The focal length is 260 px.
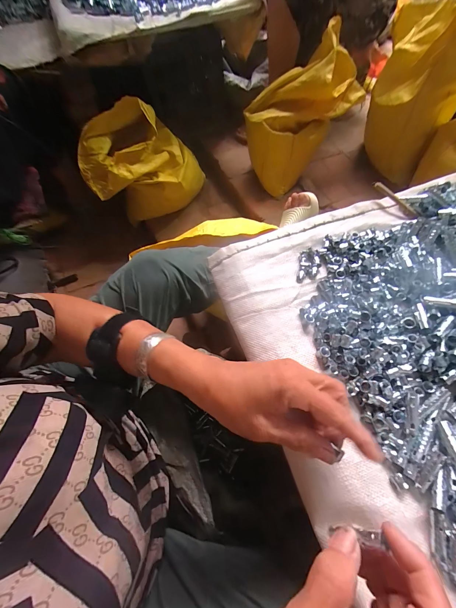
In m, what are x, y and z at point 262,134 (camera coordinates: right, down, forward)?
(0.120, -0.597, 0.930)

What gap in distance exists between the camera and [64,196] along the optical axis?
0.989 m

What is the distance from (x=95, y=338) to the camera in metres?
0.269

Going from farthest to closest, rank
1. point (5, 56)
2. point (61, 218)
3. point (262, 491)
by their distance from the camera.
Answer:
point (61, 218), point (5, 56), point (262, 491)

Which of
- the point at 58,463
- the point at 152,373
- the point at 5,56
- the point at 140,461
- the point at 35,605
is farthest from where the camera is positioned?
the point at 5,56

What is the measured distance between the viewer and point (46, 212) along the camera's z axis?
0.784 metres

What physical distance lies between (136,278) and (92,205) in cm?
76.8

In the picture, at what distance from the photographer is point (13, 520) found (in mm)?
168

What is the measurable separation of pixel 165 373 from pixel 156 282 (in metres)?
0.236

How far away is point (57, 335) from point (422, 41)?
129.5cm

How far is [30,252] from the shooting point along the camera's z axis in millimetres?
765

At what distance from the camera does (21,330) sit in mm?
251

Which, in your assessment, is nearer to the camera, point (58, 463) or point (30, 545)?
point (30, 545)

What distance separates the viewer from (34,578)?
164mm

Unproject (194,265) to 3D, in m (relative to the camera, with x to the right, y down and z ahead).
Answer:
(-0.063, -0.074, 0.500)

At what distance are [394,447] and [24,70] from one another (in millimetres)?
1256

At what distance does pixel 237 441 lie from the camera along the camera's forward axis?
0.594 meters

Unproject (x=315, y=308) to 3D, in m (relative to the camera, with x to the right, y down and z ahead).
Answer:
(0.103, 0.005, 0.313)

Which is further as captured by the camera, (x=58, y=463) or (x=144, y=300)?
(x=144, y=300)

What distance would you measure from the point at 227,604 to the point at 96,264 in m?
1.242

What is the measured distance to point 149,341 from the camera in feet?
0.860

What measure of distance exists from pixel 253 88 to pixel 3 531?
1.367 m
